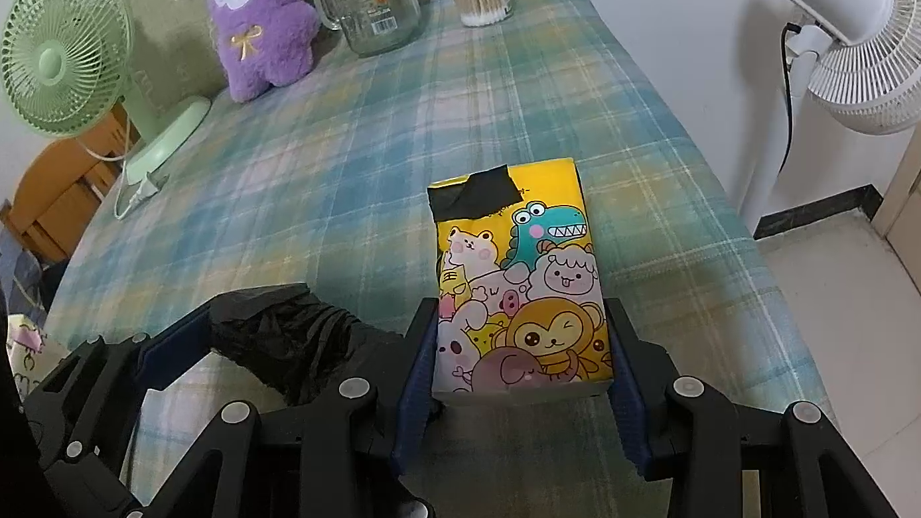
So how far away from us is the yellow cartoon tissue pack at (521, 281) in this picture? ~11.1 centimetres
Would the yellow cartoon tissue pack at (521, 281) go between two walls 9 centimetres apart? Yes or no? Yes
